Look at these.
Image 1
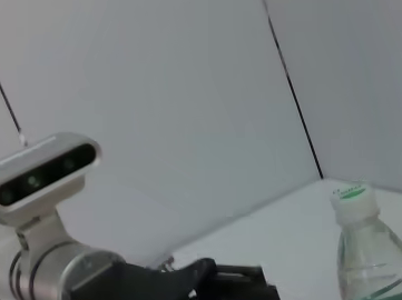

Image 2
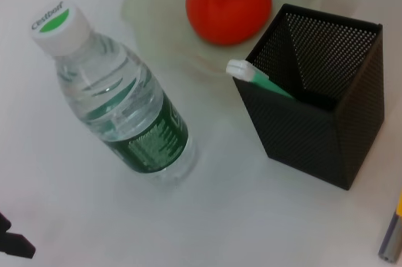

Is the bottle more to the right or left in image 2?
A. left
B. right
A
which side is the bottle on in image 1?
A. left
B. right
B
